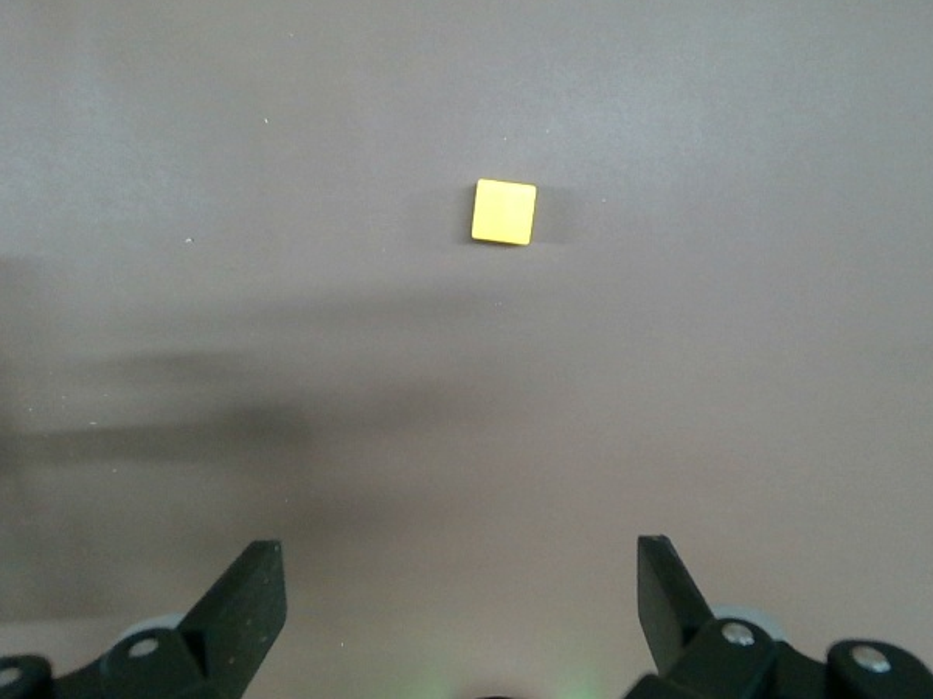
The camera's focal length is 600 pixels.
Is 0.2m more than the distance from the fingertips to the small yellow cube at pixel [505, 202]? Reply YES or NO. NO.
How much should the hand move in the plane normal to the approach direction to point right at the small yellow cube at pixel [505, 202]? Right 0.018m / up 0.126m.
